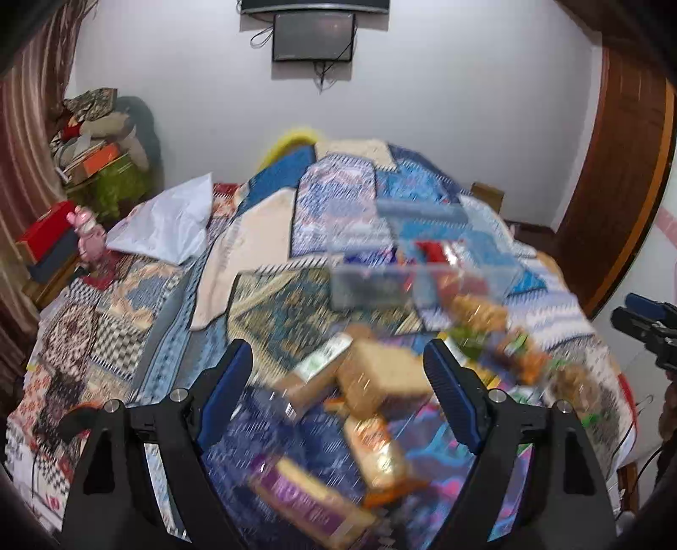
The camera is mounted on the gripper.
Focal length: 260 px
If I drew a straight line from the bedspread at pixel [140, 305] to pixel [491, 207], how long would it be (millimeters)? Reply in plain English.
distance from the bedspread at pixel [140, 305] to pixel [491, 207] is roughly 1608 millimeters
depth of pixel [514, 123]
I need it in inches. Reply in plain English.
The estimated depth of pixel [514, 123] from the camera is 46.3 inches.
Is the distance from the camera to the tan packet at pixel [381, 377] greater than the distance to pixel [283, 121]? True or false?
False.
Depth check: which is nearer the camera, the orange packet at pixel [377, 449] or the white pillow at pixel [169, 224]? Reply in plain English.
Between the white pillow at pixel [169, 224] and the orange packet at pixel [377, 449], the nearer to the camera turns out to be the orange packet.
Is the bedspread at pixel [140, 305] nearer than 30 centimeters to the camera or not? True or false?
False.
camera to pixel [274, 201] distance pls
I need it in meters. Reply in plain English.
Relative to the camera, pixel [274, 201] sits at a depth of 0.488 meters.
